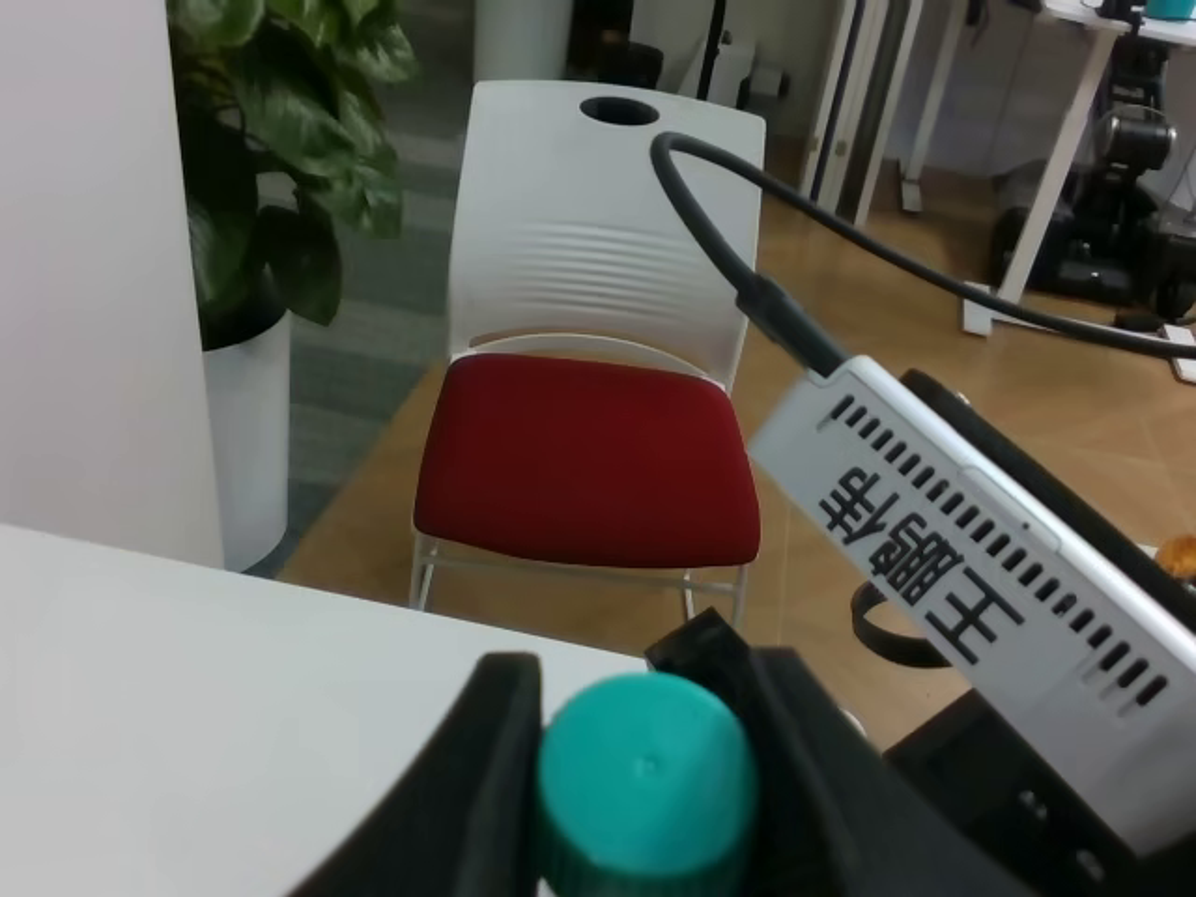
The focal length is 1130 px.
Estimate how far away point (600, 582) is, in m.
1.69
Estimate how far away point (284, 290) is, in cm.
132.0
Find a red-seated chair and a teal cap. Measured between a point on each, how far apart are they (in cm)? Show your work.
Red-seated chair: at (591, 449), depth ≈ 128.5 cm
Teal cap: at (645, 782), depth ≈ 10.1 cm
Difference across the image ≈ 4.2 cm
Depth difference = 128.5 − 10.1 = 118.4 cm
Distance = √(difference across the image² + depth difference²) = √(4.2² + 118.4²) = 118.5 cm
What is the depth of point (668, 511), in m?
1.22
